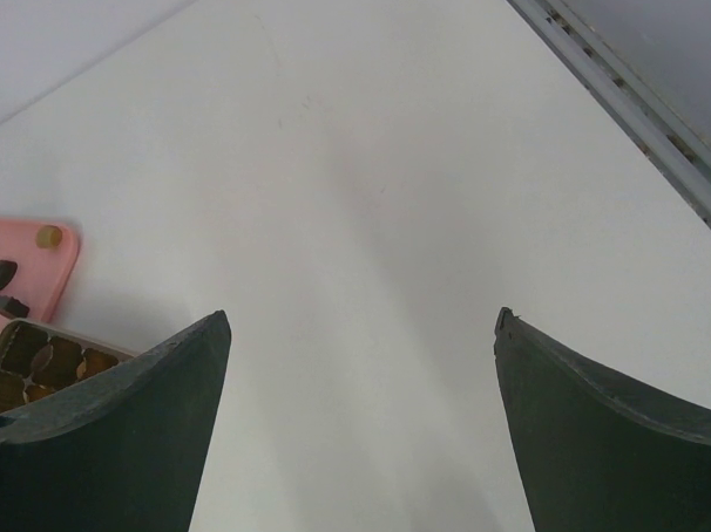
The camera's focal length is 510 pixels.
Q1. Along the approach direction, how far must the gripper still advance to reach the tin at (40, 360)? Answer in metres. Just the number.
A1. 0.127

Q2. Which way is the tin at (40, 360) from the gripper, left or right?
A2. left

